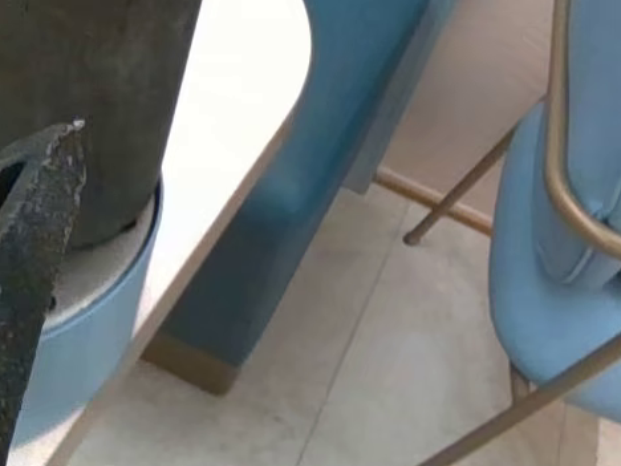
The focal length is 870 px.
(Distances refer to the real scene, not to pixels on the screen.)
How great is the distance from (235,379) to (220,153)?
894mm

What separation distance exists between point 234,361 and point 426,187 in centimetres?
59.4

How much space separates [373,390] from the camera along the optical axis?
4.217ft

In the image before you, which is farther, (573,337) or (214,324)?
(214,324)

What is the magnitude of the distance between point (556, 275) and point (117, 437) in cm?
61.5

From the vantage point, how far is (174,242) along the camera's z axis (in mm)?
336

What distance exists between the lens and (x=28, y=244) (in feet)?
0.37

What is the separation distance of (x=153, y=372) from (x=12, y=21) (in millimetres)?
1075

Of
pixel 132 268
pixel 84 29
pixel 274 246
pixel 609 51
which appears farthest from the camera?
pixel 274 246

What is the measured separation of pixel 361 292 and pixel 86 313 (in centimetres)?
118.5

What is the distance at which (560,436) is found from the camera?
1319 mm

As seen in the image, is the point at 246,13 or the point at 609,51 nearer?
the point at 246,13

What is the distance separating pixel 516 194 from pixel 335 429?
0.43 metres

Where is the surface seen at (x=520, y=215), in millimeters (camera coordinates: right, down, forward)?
(236, -20, 970)

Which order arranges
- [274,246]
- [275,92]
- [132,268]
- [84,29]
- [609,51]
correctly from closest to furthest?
[84,29]
[132,268]
[275,92]
[609,51]
[274,246]

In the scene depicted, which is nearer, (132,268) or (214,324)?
(132,268)

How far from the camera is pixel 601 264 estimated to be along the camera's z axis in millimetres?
744

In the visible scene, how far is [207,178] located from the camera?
0.36 metres

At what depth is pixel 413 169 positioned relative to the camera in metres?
1.55

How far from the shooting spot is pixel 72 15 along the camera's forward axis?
17.2 centimetres

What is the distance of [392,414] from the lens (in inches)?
49.81

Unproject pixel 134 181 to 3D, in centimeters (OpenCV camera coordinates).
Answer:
(-4.6, -1.4, 23.0)

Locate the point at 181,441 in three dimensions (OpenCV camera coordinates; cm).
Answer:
(-16.7, 27.0, 115.4)
